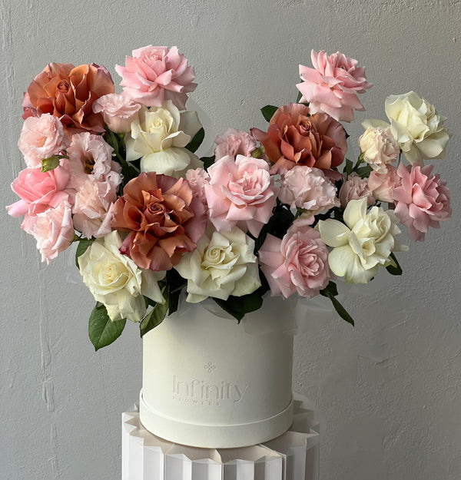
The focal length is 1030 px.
[request] Tell me the width of the copper-colored rose located at (158, 220) in the real world. Roughly is fine.
[reply] 10 centimetres.
[request] So how long's the flower arrangement? Roughly is fine.
[reply] 49 centimetres.
[request] Could you tell me the width of the white cylindrical flower box? Roughly is fine.
[reply] 18 centimetres.
[request] What is the real-world size of the white ranunculus-like bloom located at (118, 279) at its longest? Roughly is fine.
[reply] 9 centimetres.
